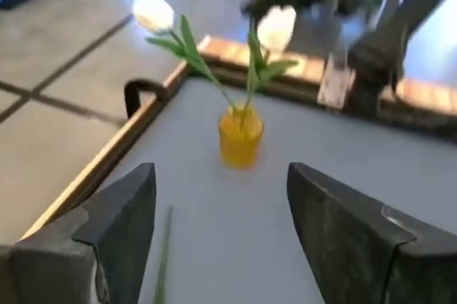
[INFO] jaw tip to the yellow vase at pixel (x=239, y=134) distance: 16 in
